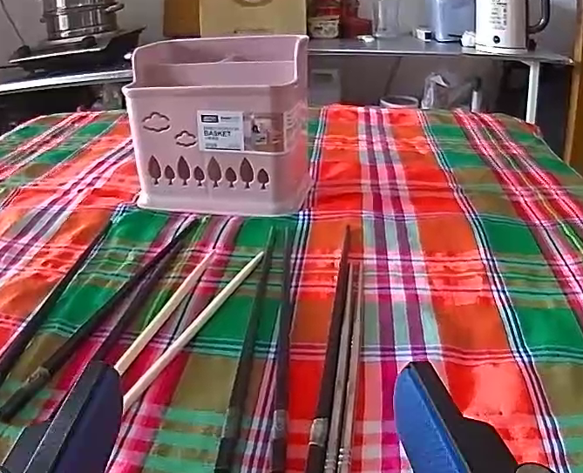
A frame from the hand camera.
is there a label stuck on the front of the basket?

yes, there is

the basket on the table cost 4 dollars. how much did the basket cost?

it cost 4 dollars.

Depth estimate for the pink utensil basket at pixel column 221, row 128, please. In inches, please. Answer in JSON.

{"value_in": 16.7}

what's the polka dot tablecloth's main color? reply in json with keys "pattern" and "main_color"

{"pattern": "plaid, not polka dot", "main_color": "red"}

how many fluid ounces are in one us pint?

there are 16 fluid ounces in a us pint.

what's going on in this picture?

several dark and pale chopsticks are laid out on a colorful checked tablecloth in front of a plastic holder, with a gripper's two fingers at the bottom edge.

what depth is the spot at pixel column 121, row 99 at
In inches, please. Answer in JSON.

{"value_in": 57.5}

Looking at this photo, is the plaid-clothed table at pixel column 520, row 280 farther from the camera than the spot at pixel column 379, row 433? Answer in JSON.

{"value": true}

